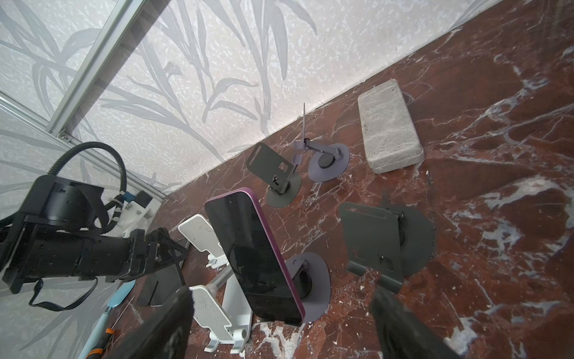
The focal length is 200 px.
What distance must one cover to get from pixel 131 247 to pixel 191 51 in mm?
424

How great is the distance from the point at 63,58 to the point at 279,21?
56.5 cm

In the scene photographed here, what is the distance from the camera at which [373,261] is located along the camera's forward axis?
21.6 cm

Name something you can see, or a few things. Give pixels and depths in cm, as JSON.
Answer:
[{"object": "empty dark grey metal stand", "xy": [372, 243], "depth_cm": 20.5}]

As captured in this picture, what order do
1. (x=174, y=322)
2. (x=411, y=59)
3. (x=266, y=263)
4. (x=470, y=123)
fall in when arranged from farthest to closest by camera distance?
(x=411, y=59)
(x=470, y=123)
(x=266, y=263)
(x=174, y=322)

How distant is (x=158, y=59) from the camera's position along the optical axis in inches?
19.85

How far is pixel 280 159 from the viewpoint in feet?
1.222

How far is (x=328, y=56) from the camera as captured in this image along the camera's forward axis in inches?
18.40

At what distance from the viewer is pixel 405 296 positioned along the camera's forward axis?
8.15 inches

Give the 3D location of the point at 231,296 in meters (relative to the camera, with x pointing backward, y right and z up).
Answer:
(-0.330, -0.080, -0.176)

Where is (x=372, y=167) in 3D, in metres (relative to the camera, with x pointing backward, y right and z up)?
(-0.292, 0.133, 0.018)

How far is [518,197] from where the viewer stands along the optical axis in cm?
19.6

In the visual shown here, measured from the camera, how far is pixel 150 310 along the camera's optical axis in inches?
17.95

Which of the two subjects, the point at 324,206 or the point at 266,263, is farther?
the point at 324,206

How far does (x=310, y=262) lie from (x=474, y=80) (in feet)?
1.123

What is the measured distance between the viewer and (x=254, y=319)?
29.1 cm

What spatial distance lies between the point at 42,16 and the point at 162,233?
0.557 meters

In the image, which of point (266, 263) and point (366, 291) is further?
point (366, 291)
